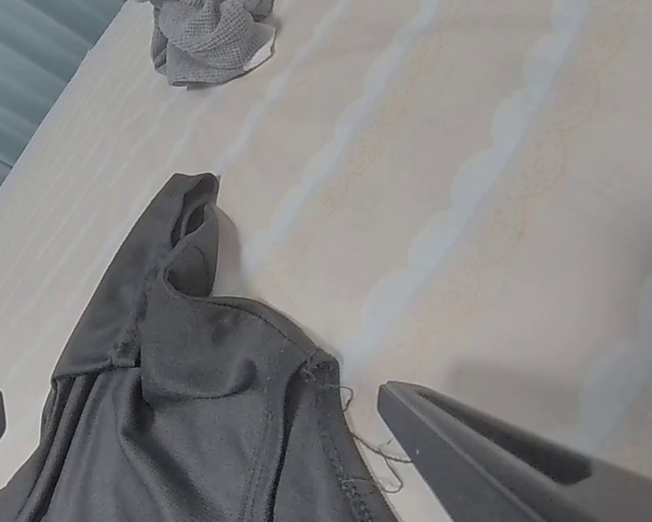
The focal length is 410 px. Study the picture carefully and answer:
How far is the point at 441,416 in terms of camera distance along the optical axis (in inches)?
3.49

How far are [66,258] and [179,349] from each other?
259 millimetres

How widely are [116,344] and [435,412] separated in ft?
0.656

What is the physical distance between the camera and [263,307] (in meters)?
0.187

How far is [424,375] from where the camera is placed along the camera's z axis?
143 mm

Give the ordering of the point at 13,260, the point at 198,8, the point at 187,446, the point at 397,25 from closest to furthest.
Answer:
the point at 187,446 < the point at 397,25 < the point at 198,8 < the point at 13,260

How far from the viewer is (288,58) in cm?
26.3

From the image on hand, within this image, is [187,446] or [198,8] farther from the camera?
[198,8]

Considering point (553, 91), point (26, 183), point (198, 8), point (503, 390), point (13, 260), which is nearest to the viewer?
point (503, 390)

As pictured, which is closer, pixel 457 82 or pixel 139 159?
pixel 457 82

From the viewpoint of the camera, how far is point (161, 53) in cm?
39.2

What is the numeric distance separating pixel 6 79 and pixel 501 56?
5.070ft

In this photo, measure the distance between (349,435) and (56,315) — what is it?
0.308m

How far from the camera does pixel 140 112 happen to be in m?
0.397

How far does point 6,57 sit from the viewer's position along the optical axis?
0.994 metres

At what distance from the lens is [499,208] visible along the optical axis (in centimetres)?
14.9

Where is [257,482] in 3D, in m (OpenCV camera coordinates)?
(-0.021, 0.086, 0.152)

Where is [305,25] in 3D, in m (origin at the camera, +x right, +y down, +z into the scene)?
(-0.006, -0.164, 0.266)

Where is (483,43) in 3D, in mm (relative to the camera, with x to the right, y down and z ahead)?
(77, -93, 175)

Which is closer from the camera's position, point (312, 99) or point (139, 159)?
point (312, 99)

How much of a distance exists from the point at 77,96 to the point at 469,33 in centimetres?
84.0

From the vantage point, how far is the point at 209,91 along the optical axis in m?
0.313

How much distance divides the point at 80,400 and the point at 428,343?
21.7 cm
